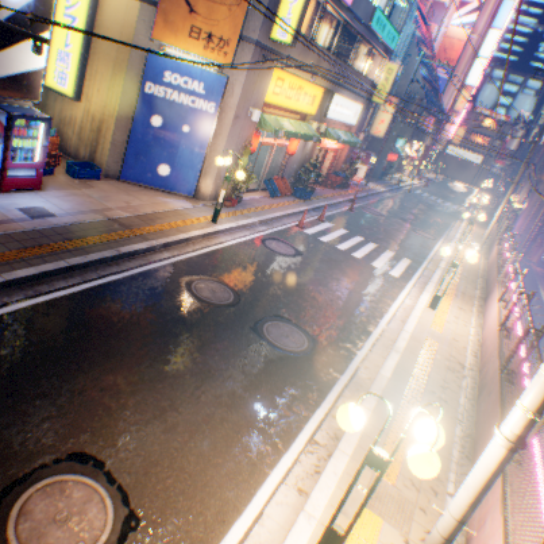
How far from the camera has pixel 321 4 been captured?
1750 cm

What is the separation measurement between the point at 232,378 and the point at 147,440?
2093mm

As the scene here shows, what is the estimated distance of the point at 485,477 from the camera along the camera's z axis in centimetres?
447

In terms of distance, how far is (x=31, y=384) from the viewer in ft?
20.2

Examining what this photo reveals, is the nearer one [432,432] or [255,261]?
[432,432]

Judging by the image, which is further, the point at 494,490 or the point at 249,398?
the point at 249,398

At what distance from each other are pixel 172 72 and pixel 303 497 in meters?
12.4

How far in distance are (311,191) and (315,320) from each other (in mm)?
14519

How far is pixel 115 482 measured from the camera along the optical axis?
211 inches

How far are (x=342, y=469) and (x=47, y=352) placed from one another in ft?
15.8

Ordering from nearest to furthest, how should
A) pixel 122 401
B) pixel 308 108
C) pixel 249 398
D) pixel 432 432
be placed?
1. pixel 432 432
2. pixel 122 401
3. pixel 249 398
4. pixel 308 108

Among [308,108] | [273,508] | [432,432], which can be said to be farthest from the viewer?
[308,108]

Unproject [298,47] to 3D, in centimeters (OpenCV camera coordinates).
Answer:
(103, -881, 1635)

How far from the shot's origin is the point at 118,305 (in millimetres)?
8544

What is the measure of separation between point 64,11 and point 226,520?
50.5 ft

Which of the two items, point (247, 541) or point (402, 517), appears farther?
point (402, 517)

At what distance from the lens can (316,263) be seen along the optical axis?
14610 mm

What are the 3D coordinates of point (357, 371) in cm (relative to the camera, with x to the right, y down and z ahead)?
(178, 209, 946)

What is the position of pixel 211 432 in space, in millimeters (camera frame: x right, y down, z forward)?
(-919, 2355, 6573)

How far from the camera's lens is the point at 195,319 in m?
9.08

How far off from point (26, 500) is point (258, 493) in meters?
2.78

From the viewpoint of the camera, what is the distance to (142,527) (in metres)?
5.02

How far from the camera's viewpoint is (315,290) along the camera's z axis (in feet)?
41.2
